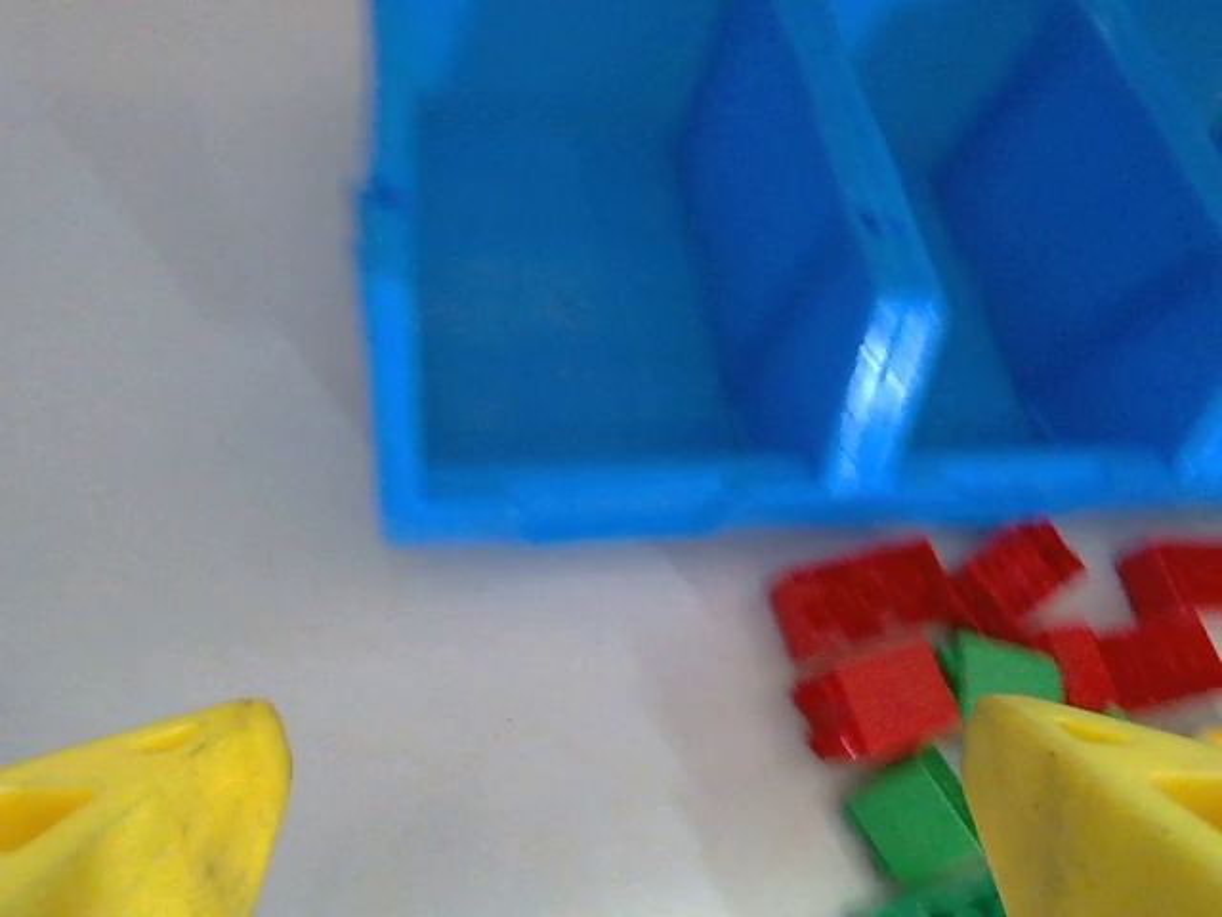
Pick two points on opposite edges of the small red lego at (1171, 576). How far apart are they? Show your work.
Physical span ≈ 2.8 cm
Edges: (1167, 544), (1176, 610)
Apparent span = √((1176 - 1167)² + (610 - 544)²) = 67 px
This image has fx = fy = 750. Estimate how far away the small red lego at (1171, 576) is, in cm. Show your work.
Distance from the camera = focal length × physical span / apparent span = 750 × 2.8 / 67 = 31.3 cm
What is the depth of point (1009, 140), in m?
0.361
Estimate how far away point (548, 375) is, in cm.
30.7
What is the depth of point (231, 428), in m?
0.272
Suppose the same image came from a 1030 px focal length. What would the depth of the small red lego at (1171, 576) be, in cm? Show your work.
Distance from the camera = focal length × physical span / apparent span = 1030 × 2.8 / 67 = 43.0 cm
